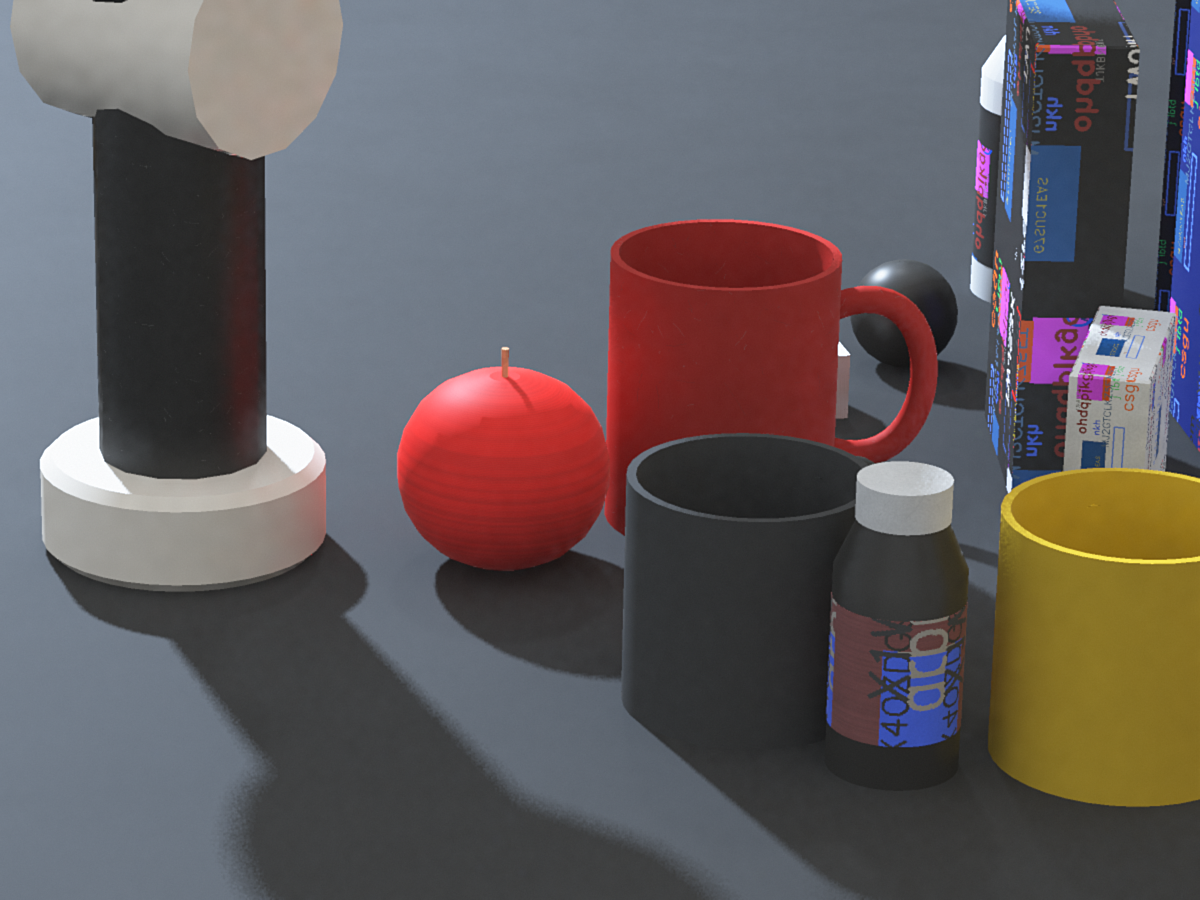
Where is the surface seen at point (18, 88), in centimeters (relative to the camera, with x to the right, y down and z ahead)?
(-28.1, -17.5, 207.6)

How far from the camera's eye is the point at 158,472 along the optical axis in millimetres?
1487

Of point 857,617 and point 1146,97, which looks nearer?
point 857,617

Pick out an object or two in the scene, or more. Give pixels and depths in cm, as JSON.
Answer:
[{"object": "ball", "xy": [920, 292], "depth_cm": 169.6}, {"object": "bottle", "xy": [897, 633], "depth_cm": 132.5}]

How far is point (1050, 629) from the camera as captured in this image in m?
1.326

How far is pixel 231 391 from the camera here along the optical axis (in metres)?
1.483

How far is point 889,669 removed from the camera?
1329 mm

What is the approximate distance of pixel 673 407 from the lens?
1.510m

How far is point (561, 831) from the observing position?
1311 mm

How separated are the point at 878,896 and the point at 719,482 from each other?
7.68 inches

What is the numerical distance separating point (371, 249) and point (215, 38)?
43.8 centimetres

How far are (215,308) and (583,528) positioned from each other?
149 mm

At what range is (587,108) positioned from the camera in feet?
6.771

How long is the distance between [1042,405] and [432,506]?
0.784 feet

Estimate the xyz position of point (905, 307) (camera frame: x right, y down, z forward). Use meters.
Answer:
(0.109, -0.051, 1.536)

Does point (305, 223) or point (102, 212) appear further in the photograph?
point (305, 223)

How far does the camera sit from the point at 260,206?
1478 millimetres

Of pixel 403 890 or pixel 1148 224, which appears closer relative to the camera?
pixel 403 890
